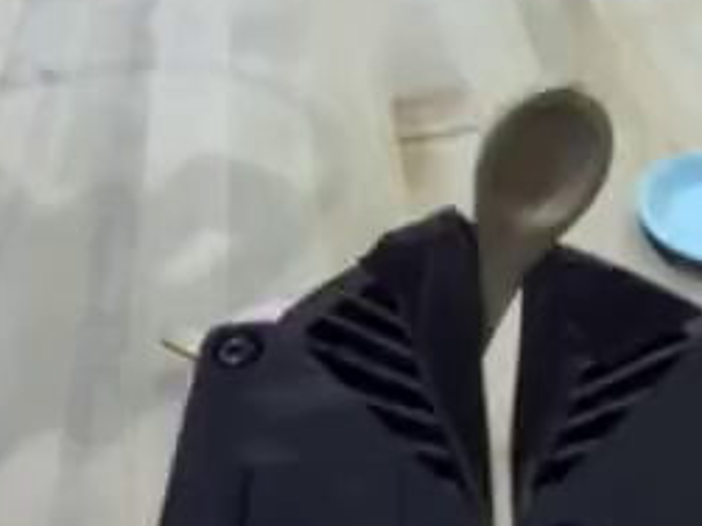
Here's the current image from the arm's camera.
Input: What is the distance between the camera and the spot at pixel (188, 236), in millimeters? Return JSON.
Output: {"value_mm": 528}
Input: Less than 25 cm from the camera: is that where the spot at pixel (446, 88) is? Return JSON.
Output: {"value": false}
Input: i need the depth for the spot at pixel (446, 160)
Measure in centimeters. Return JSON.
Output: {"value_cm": 54.2}
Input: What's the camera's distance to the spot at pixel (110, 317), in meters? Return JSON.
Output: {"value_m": 0.495}
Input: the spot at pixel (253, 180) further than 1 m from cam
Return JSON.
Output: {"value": false}
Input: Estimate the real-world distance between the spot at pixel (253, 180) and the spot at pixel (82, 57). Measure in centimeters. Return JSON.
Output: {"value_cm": 17.5}
